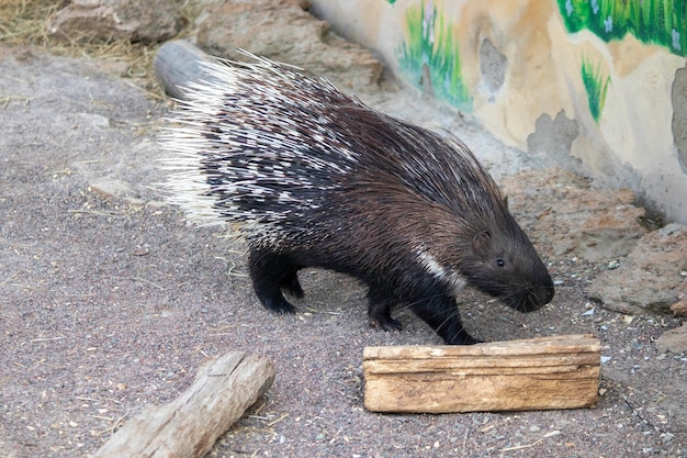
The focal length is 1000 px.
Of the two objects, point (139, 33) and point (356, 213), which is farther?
point (139, 33)

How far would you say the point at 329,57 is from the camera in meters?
6.36

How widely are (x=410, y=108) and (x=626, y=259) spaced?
7.44 feet

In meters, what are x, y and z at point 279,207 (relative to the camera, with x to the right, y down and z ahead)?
(-0.24, -0.08, 3.68)

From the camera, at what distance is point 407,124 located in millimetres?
3787

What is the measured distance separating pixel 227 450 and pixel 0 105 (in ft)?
12.8

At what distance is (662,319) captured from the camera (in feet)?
12.7

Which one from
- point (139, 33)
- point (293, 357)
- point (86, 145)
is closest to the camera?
point (293, 357)

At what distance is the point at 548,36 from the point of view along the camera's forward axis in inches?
197

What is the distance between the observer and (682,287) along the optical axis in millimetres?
3875

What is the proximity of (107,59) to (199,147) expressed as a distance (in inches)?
138

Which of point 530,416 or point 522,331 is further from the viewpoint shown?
point 522,331

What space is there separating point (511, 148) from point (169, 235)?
192 cm

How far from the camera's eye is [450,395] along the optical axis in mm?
3145

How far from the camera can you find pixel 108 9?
7145 mm

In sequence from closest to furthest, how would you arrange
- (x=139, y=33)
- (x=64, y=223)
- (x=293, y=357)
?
(x=293, y=357), (x=64, y=223), (x=139, y=33)

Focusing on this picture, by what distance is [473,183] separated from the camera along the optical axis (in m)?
3.62

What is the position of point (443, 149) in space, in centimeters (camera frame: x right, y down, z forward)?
(37, -29, 370)

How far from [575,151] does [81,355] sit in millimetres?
2640

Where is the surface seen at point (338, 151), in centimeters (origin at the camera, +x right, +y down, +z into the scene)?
(-2, -29, 367)

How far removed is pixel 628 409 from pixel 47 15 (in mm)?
5763

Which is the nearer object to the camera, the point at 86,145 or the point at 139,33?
the point at 86,145

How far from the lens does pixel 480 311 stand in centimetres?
408
